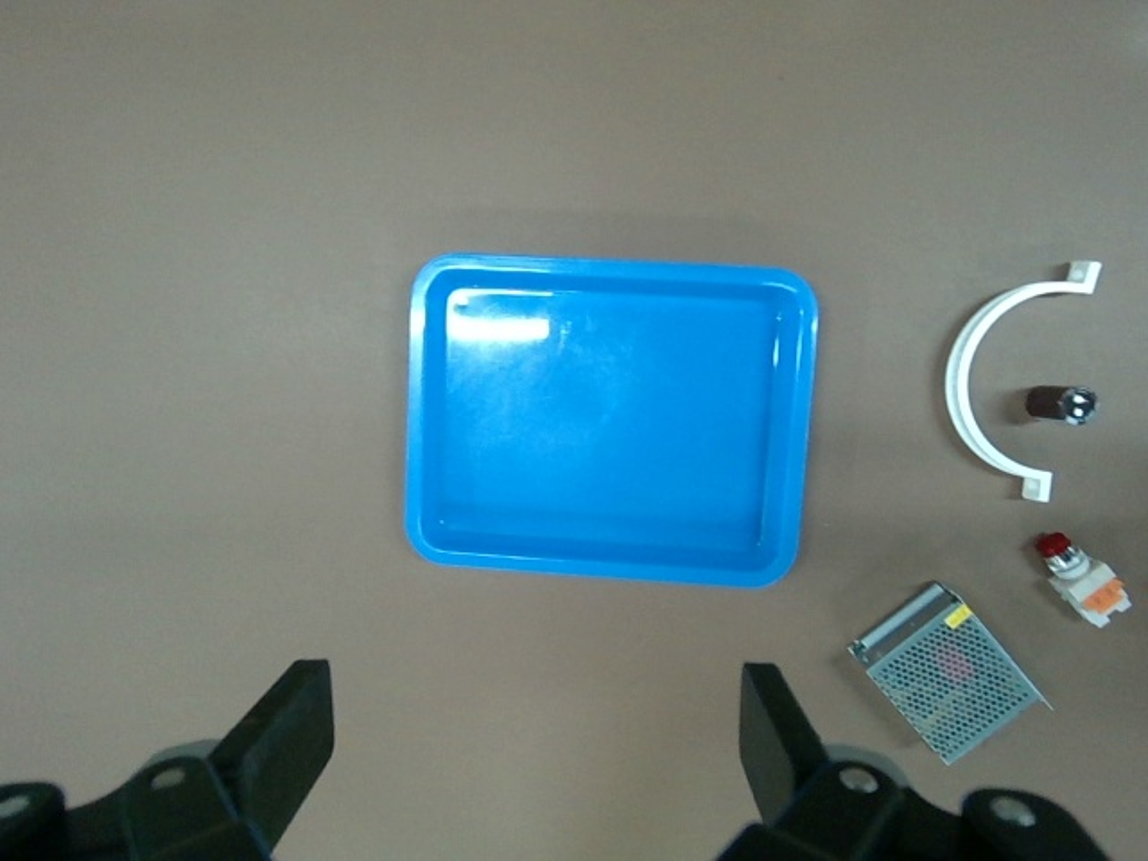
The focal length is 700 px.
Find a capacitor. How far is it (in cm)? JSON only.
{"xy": [1057, 404], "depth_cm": 54.2}
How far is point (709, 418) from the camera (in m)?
0.60
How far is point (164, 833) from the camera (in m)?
0.09
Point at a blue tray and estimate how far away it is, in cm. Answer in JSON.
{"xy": [438, 537], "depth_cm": 61.0}
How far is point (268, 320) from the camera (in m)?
0.62
